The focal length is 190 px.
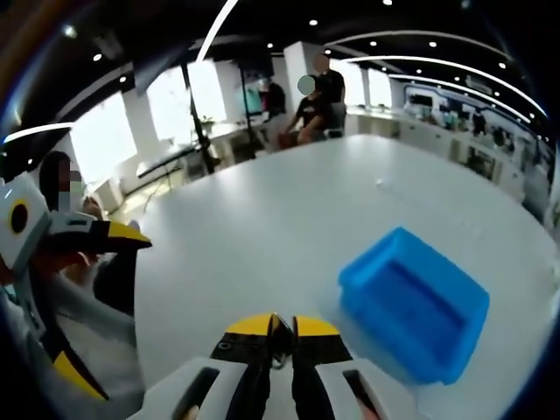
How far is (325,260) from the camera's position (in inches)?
10.18

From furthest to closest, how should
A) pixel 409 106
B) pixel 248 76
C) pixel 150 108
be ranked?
pixel 409 106
pixel 150 108
pixel 248 76

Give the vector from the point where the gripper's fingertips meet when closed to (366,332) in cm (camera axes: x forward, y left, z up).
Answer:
(3.9, -8.8, -5.7)

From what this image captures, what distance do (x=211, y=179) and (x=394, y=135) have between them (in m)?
3.14

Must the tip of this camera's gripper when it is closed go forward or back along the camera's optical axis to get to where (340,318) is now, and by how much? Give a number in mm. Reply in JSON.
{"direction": "forward", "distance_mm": 60}

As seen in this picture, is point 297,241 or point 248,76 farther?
point 248,76

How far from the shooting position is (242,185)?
19.92 inches

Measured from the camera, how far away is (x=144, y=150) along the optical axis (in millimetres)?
2405

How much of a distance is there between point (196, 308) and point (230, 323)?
0.186 ft

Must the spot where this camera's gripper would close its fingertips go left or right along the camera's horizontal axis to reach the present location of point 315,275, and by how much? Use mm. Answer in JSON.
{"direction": "right", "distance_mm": 40}

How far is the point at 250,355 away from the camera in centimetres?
6.0

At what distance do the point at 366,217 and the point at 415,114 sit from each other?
182.26 inches

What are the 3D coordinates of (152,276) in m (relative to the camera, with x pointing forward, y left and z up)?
(0.263, 0.232, -0.094)

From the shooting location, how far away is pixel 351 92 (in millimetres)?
3574

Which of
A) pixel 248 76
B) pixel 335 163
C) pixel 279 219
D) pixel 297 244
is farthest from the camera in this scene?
pixel 248 76

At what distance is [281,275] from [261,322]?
0.517 feet

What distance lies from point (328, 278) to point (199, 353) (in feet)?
0.62

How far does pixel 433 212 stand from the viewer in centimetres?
30.5

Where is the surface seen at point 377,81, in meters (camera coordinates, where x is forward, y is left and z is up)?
(3.499, -2.646, 3.969)

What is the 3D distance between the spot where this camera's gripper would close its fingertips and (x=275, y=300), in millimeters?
98

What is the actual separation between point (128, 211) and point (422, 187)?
314.9cm

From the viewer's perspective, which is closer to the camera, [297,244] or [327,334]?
[327,334]

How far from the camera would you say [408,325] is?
0.508 feet

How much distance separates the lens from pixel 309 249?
10.99 inches

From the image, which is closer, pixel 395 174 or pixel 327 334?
pixel 327 334

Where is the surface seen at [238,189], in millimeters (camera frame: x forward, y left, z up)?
(486, 119, 94)

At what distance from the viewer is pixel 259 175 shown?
0.54 m
